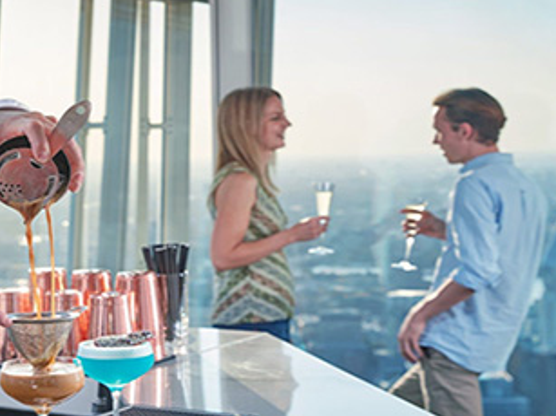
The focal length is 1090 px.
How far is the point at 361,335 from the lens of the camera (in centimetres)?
473

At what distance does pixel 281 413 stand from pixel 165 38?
3.18 meters

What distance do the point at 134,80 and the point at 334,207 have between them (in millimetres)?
1172

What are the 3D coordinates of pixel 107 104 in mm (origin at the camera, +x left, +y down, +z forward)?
(821, -503, 5235)

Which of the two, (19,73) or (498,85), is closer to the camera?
(498,85)

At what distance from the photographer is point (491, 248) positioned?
381cm

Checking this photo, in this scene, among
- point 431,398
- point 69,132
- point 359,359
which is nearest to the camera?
point 69,132

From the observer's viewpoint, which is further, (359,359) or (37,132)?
(359,359)

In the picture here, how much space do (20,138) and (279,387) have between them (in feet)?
2.86

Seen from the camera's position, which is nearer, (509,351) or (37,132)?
(37,132)

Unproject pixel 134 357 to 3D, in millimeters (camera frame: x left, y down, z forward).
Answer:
(255, 267, 1940)

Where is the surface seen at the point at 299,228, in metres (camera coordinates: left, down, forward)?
(-0.08, 0.07, 3.96)

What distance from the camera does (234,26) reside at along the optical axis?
194 inches

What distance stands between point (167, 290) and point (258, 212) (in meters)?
1.05

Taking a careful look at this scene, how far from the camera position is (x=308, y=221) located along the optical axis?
4015 mm

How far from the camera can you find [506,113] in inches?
176

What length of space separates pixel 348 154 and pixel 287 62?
19.6 inches

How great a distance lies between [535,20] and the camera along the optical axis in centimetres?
442

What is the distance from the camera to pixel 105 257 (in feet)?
17.2

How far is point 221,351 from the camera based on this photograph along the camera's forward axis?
3061 millimetres

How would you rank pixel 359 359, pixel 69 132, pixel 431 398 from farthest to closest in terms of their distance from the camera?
1. pixel 359 359
2. pixel 431 398
3. pixel 69 132

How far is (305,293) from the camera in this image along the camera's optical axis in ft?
15.9

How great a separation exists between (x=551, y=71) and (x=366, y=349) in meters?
1.37
